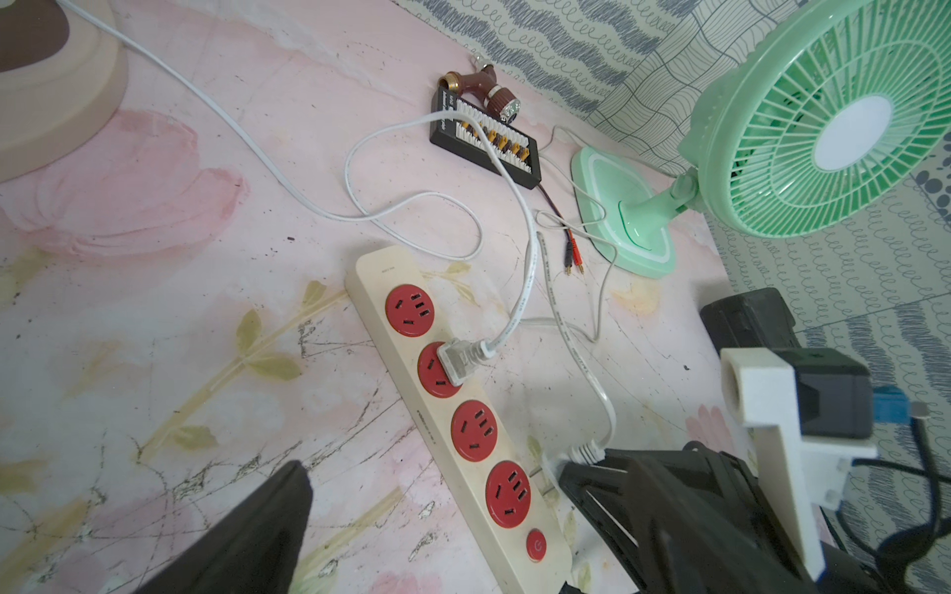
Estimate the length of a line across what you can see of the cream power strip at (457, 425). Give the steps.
Actual span: about 5.1 cm
Endpoints: (426, 442), (492, 407)
Apparent span = sqrt((492 - 426)^2 + (442 - 407)^2) = 75 px
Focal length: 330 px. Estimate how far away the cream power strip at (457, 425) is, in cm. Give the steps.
Distance = focal length * actual span / apparent span = 330 * 5.1 / 75 = 22.4 cm
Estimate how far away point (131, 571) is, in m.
0.151
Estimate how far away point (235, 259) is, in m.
0.220
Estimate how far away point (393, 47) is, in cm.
38.6
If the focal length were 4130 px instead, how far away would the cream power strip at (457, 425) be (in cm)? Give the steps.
Distance = focal length * actual span / apparent span = 4130 * 5.1 / 75 = 280.8 cm
